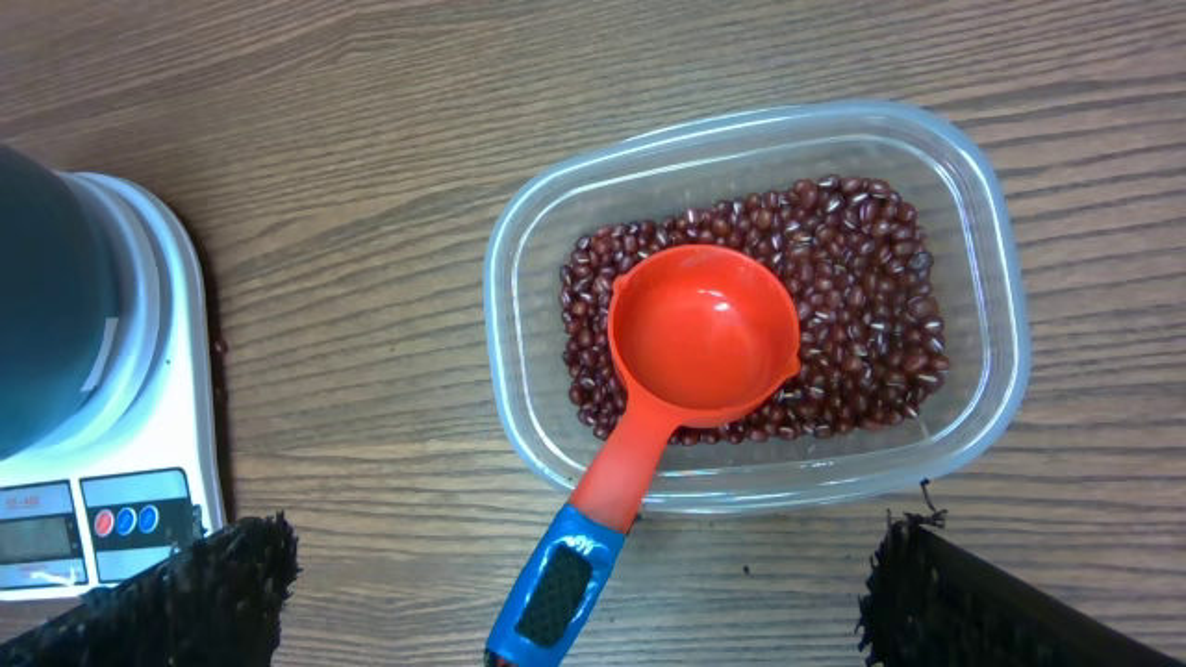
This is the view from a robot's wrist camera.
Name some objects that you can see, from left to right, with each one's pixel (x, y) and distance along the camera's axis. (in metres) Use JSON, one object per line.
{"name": "white digital kitchen scale", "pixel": [130, 478], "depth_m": 0.299}
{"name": "red scoop", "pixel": [701, 336], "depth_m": 0.214}
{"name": "clear plastic container", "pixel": [934, 165], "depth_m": 0.177}

